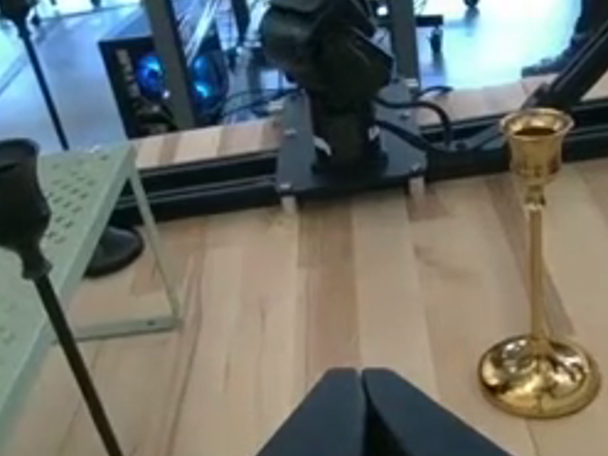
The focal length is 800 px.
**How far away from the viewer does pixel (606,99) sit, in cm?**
72.5 cm

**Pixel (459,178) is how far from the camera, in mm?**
697 mm

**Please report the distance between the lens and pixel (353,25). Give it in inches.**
25.3 in

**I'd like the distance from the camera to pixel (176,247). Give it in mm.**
677 mm

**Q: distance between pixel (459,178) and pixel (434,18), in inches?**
115.0 in

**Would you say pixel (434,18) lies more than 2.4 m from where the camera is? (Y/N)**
Y

